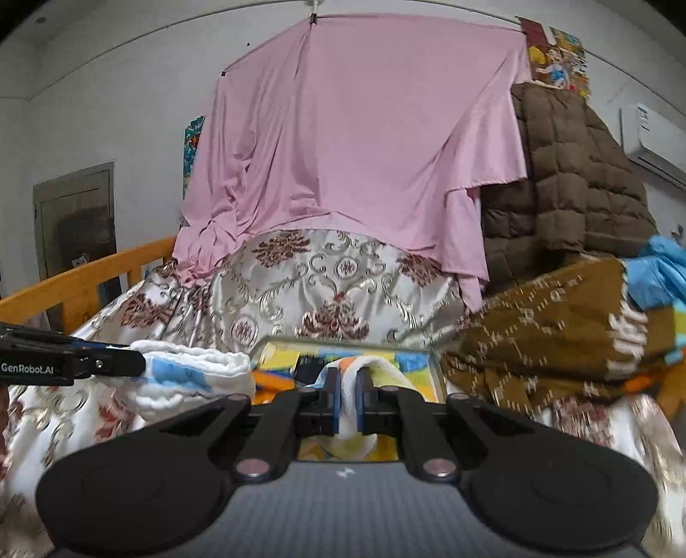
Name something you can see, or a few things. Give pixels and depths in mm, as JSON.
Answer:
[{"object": "patterned bedspread", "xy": [300, 279], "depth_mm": 751}, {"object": "bin", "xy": [433, 365], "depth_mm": 596}, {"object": "brown blanket", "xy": [536, 335], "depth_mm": 466}]

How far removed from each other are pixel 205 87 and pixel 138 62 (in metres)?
0.531

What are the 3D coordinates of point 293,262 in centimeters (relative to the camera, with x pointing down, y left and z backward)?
(-8.9, 13.4, -78.4)

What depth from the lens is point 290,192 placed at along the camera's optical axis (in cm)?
113.1

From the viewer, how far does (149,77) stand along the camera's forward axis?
3.426ft

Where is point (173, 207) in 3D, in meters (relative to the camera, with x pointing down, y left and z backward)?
(-0.413, 0.790, -1.244)

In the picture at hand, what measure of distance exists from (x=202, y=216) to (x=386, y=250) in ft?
2.487

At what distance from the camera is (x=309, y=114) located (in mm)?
1032

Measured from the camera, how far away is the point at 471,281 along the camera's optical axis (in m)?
0.799

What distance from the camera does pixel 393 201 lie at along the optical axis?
108.0cm

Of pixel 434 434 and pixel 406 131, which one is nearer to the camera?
pixel 434 434

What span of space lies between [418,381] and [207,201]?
1040 mm

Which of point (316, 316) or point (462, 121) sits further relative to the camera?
point (462, 121)

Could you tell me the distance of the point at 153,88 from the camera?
1.065 m

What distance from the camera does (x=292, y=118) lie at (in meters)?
1.059

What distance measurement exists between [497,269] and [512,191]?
0.721 ft

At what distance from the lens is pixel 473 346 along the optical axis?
22.55 inches

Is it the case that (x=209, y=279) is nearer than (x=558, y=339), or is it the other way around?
(x=558, y=339)
